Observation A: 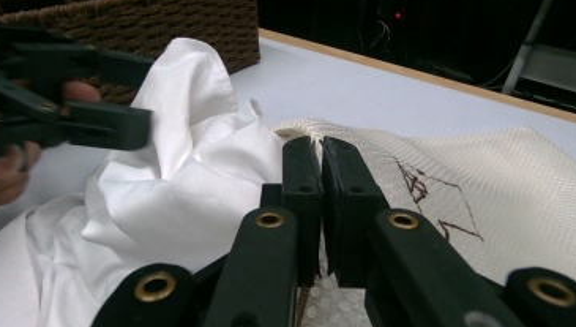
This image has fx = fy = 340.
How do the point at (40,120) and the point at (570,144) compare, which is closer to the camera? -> The point at (40,120)
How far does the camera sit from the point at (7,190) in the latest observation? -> About 207 mm
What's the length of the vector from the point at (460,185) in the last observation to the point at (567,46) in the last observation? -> About 1473 mm
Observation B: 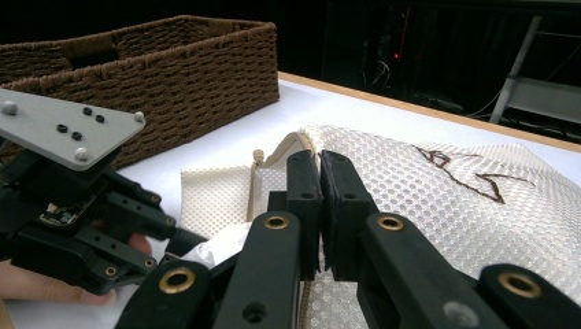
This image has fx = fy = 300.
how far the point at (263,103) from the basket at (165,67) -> About 172 mm
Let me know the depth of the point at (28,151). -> About 148 mm
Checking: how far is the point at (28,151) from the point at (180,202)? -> About 168 mm
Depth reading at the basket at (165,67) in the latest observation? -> About 354 mm
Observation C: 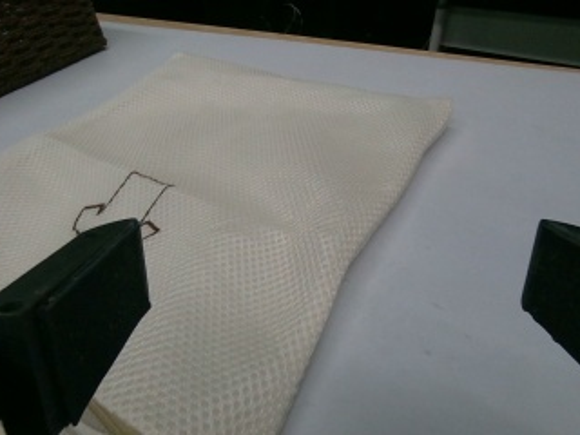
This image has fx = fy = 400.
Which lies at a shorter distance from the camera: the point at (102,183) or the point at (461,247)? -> The point at (461,247)
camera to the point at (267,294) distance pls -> About 196 mm
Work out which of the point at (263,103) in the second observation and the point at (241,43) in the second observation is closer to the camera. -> The point at (241,43) in the second observation
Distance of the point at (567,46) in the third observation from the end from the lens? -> About 1311 mm
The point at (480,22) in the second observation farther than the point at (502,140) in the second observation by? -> About 1168 mm
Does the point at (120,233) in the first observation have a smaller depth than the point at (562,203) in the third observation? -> Yes
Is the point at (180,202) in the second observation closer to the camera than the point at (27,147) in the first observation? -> No
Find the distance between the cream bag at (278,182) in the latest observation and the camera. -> About 263 mm
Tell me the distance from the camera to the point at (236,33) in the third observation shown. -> About 508 mm
